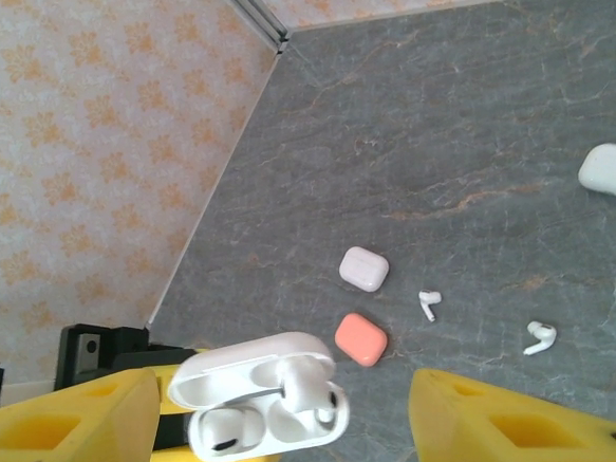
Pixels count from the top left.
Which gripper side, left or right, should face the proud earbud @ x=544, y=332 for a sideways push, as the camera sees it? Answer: right
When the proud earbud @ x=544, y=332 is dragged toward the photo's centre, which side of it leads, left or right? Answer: left
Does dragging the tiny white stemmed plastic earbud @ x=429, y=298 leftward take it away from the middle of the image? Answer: no
